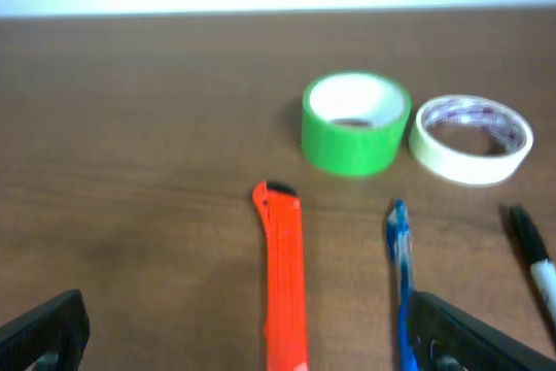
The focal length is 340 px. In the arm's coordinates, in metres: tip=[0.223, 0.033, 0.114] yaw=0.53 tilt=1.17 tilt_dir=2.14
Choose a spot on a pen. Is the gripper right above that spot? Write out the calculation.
Pen: at (534, 253)
Spot straight below the gripper: below the picture
Error right in the picture ≈ 0.181 m
Error up in the picture ≈ 0.078 m
Picture right, in the arm's axes = (cos(yaw), sin(yaw)) = (cos(0.53), sin(0.53)) = (0.863, 0.506)
Picture up, in the arm's axes = (-sin(yaw), cos(yaw)) = (-0.506, 0.863)
Move = error right × picture right + error up × picture up = 0.181 × (0.863, 0.506) + 0.078 × (-0.506, 0.863) = (0.117, 0.159) m
New position = tip + move = (0.223, 0.033) + (0.117, 0.159) = (0.340, 0.192) m
Length of the move = √(0.117² + 0.159²) = 0.197 m
Lined up (within 0.02 m)? 0.197 ≥ 0.02, so no
